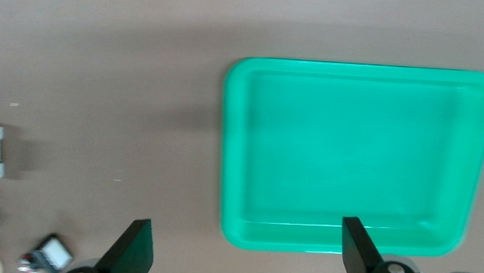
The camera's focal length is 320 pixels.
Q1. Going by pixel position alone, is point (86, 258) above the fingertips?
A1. No.

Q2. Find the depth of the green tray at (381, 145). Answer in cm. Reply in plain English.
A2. About 42.7cm.

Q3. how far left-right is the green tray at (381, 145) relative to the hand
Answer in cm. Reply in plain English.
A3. Maybe 16.4cm to the right.

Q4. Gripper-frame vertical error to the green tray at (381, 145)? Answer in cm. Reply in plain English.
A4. Move 2.4cm down.

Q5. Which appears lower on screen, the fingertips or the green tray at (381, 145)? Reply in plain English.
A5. In the frame, the fingertips appear lower than the green tray at (381, 145).

